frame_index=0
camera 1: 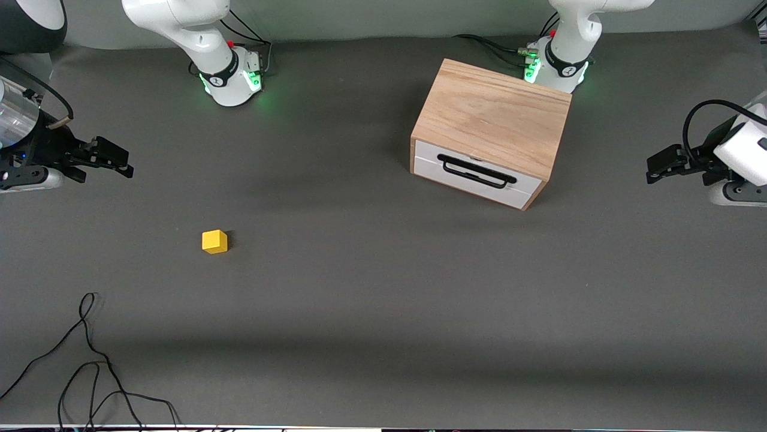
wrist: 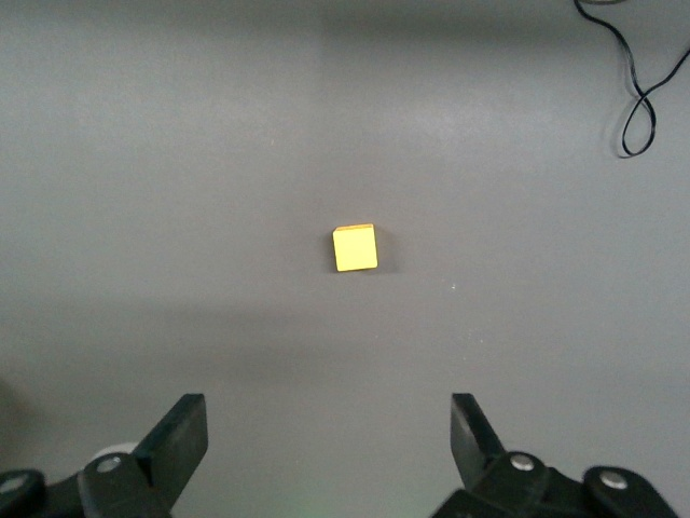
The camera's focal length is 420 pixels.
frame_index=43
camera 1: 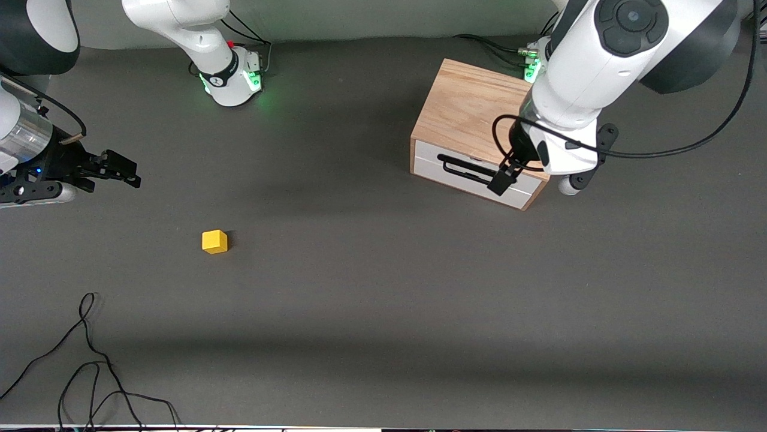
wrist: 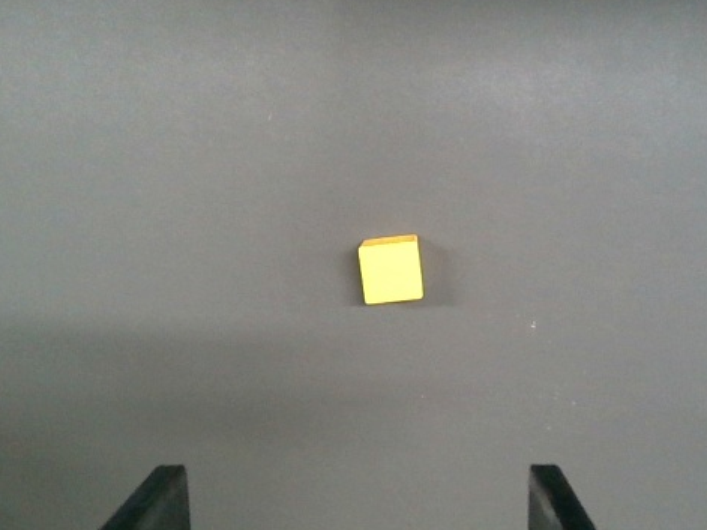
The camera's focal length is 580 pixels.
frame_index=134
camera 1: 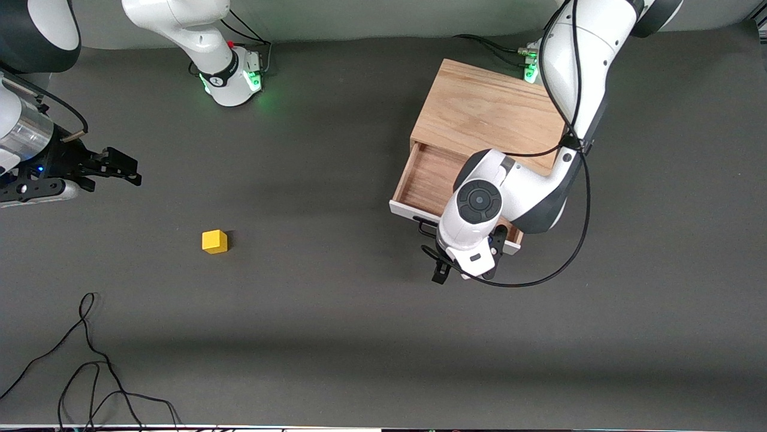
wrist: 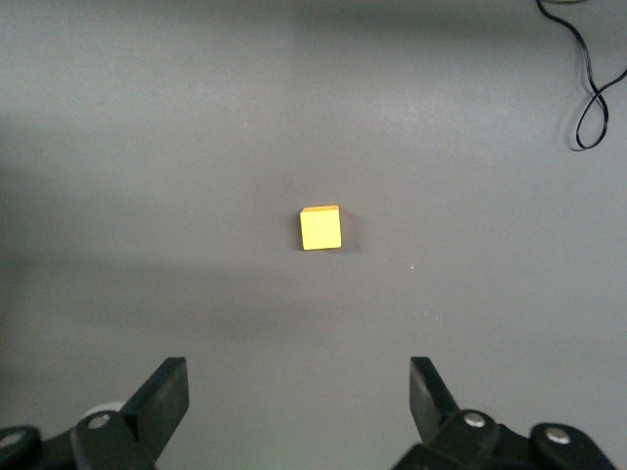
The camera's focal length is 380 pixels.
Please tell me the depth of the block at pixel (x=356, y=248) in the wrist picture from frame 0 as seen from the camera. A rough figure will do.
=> Roughly 52 cm from the viewpoint.
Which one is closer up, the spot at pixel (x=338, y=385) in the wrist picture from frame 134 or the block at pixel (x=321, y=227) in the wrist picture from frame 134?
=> Looks like the block at pixel (x=321, y=227) in the wrist picture from frame 134.
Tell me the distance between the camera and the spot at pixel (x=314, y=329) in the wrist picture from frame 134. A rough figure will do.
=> The spot at pixel (x=314, y=329) in the wrist picture from frame 134 sits about 58 cm away.
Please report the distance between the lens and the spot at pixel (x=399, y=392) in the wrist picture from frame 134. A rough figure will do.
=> About 59 cm.
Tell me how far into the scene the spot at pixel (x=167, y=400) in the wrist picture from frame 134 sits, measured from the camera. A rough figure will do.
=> Depth: 13 cm.
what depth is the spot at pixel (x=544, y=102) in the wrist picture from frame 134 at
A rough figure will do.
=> Approximately 50 cm.
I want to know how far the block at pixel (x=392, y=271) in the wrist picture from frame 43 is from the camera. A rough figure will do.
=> The depth is 50 cm.
